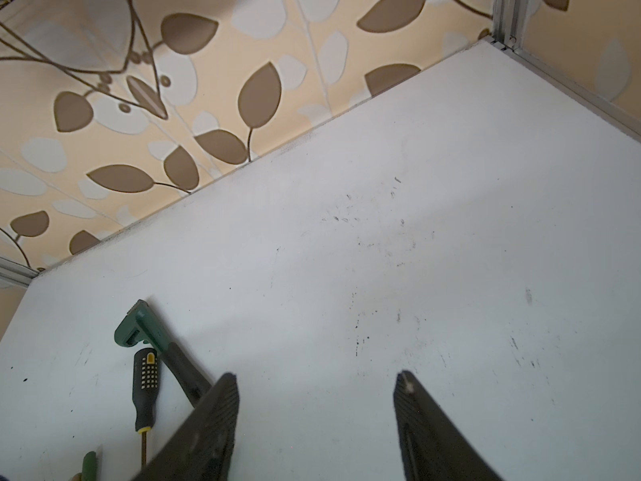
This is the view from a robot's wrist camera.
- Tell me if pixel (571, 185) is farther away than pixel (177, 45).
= no
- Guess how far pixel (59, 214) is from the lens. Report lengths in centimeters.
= 57.9
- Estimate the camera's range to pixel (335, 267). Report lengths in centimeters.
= 34.3
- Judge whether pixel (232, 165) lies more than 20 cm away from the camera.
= yes
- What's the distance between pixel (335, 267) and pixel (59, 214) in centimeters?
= 64.3
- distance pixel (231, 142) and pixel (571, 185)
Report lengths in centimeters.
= 51.9
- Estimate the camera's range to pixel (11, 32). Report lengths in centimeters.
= 35.3
